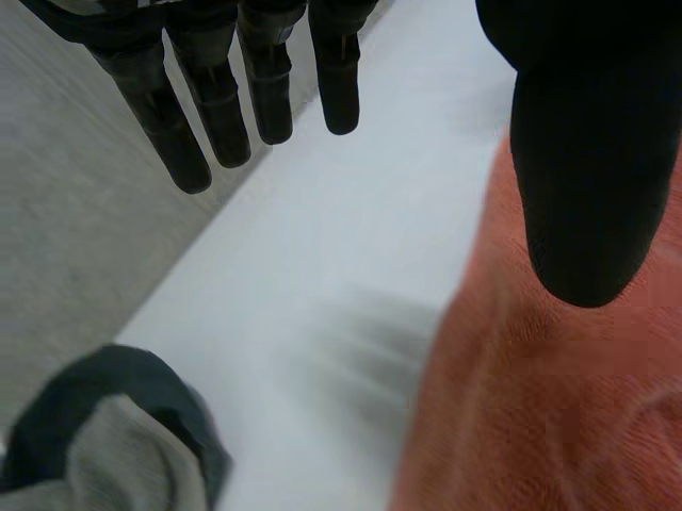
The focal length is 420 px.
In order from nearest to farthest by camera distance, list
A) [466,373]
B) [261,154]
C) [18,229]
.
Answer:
[466,373] < [18,229] < [261,154]

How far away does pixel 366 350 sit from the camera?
28.8cm

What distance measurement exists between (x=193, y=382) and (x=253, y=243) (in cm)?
18.9

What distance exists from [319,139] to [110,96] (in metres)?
0.308

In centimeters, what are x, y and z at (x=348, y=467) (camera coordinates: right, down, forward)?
(0.4, 12.0, 23.9)

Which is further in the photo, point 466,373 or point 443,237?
point 443,237

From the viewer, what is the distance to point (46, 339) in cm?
58.6

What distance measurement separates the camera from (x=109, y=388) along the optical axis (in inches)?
13.90

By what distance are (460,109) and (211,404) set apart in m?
0.364

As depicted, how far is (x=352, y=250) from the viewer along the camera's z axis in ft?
1.228

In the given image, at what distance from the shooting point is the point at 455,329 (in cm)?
24.8

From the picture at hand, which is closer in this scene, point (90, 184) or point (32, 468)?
point (32, 468)

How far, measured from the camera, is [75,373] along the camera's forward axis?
0.357m

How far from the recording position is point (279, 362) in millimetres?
337

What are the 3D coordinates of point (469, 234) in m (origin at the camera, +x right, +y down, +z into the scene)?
(0.090, -0.017, 0.297)

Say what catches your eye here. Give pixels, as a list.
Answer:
- towel [555, 406]

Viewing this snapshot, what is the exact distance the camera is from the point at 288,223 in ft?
1.630
